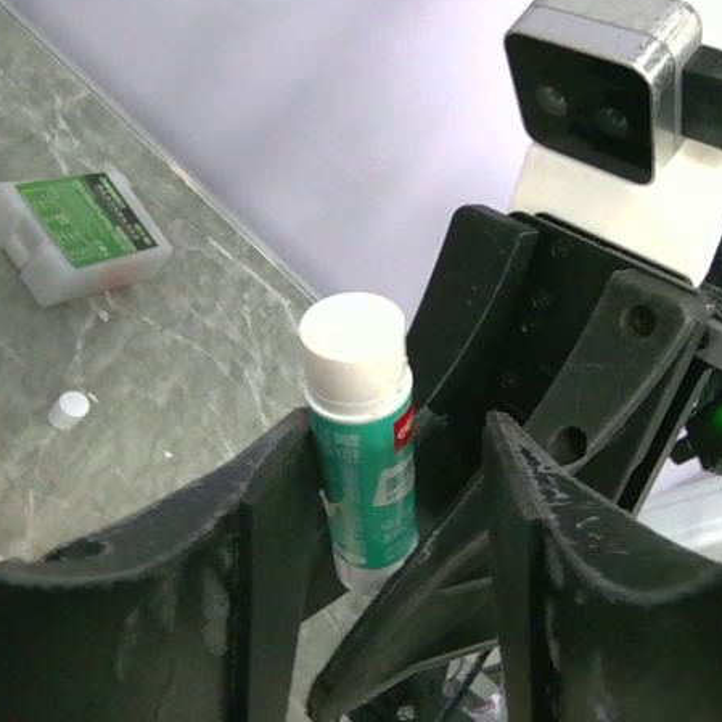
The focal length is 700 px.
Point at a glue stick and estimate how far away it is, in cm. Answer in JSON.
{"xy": [359, 380], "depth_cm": 11.5}
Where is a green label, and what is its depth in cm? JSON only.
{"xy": [79, 206], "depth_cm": 52.4}
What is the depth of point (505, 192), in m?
0.68
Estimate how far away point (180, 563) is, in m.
0.07
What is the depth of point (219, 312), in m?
0.63
